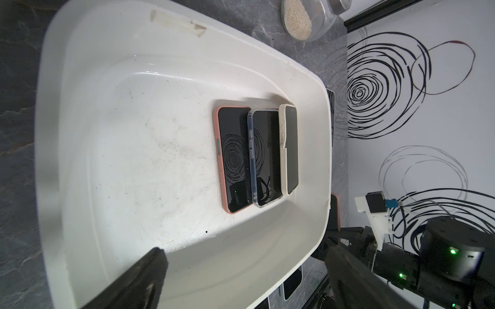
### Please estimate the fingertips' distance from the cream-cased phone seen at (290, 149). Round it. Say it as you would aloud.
nine inches

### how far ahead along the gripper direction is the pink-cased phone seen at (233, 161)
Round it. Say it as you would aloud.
six inches

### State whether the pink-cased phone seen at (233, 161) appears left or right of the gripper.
left

